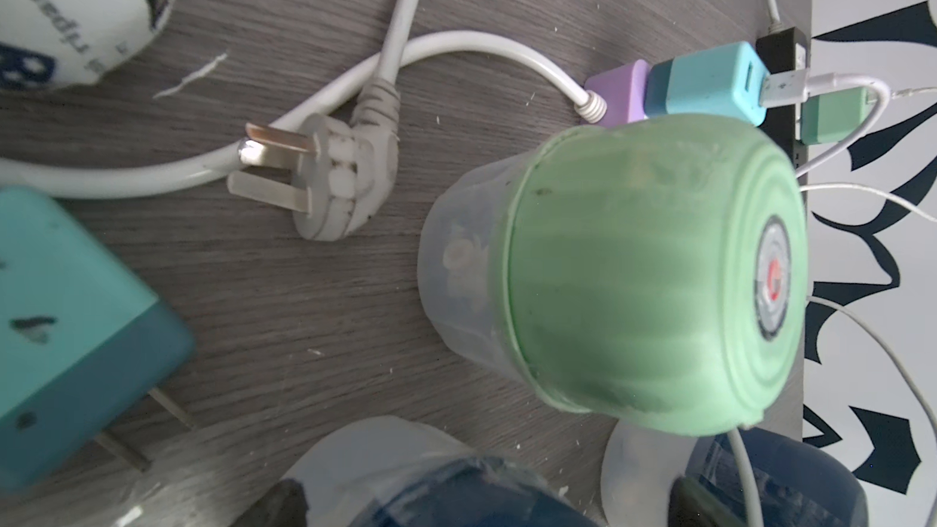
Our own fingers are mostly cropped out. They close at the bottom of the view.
### What's the remaining forward stroke to the white plug at pixel <321, 181>?
0.046m.

### Does the white plug at pixel <321, 181> appear on the left or right relative to the tool tip?
Left.

### how far to the loose teal adapter at pixel <17, 337> from gripper tips in each direction
Left by 0.086m, then up by 0.045m, then forward by 0.000m.

### In the wrist-mounted camera's frame, is an up or a down shift needed to point at the white plug at pixel <321, 181>?
Up.

